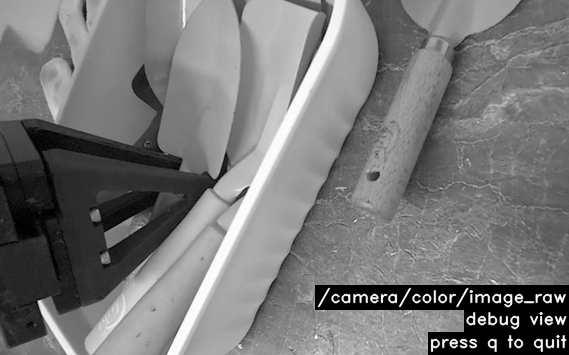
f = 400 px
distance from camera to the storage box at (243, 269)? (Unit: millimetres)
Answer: 204
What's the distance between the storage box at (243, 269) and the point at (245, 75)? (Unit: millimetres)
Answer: 99
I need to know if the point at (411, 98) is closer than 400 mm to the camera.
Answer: Yes
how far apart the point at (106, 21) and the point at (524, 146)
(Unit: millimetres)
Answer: 254
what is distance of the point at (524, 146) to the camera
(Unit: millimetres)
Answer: 170
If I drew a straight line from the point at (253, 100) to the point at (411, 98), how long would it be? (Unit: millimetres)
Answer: 90
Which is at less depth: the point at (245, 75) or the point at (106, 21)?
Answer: point at (245, 75)
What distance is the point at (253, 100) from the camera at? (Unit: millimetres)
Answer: 233
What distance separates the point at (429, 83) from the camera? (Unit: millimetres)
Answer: 184
